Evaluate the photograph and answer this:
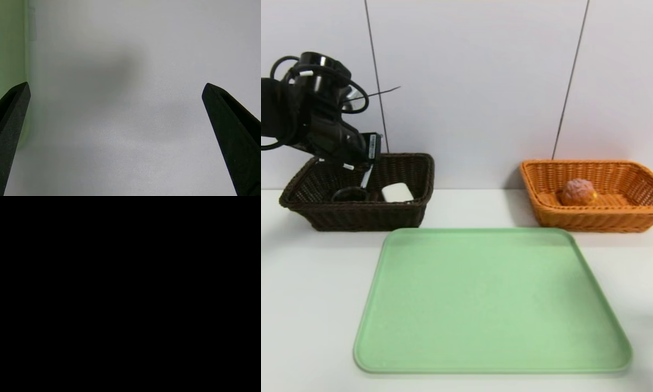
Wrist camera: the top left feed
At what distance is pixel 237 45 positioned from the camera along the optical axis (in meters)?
0.240

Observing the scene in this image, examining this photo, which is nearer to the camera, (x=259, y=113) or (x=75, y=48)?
(x=75, y=48)

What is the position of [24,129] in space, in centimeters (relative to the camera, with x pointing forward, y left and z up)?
(21.1, 10.5, -3.1)

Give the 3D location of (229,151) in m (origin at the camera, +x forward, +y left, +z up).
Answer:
(0.100, -0.040, -0.022)

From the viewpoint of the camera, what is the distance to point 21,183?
21.3 cm

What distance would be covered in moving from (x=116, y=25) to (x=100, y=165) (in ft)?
0.453

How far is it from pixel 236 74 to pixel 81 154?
0.568ft

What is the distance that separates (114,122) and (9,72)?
11.3 centimetres

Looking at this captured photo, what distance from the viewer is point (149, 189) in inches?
9.17

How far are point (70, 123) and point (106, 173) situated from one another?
0.203 feet

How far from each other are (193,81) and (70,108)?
12.3 cm

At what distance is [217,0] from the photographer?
23.5 cm

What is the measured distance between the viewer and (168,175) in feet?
0.773

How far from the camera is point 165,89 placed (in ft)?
0.758

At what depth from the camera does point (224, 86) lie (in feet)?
0.788

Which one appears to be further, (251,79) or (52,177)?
(251,79)

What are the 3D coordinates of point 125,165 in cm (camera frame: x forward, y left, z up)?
(22.8, 0.5, -6.8)

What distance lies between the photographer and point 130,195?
0.230 m

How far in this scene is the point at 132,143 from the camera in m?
0.228

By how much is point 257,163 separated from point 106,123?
0.514ft

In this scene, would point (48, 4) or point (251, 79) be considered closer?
point (48, 4)
